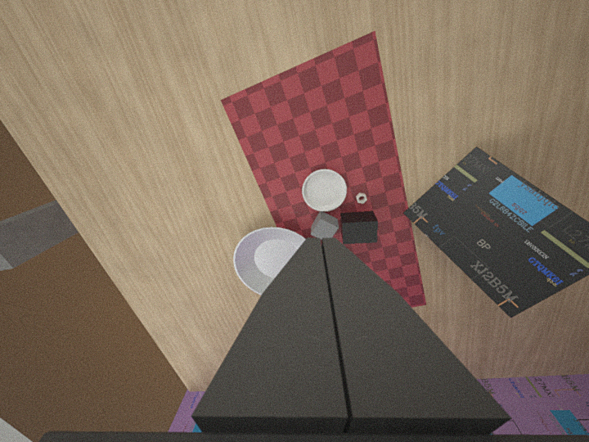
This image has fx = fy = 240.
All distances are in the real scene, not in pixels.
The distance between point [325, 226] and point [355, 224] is 51 mm.
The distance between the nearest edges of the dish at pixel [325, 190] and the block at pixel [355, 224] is 18 mm.
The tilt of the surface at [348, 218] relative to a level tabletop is 90°.
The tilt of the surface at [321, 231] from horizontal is 0°.
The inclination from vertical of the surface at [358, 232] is 90°.
